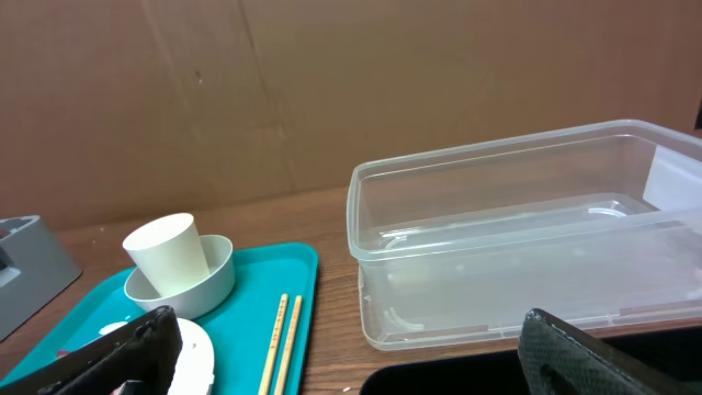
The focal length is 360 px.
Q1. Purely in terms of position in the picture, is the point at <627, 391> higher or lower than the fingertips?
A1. lower

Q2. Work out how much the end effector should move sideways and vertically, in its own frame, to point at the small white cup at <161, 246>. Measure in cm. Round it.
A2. left: 20 centimetres, down: 13 centimetres

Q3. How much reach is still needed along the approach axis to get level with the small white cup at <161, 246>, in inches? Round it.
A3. 9 inches

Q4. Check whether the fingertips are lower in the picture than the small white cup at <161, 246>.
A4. yes

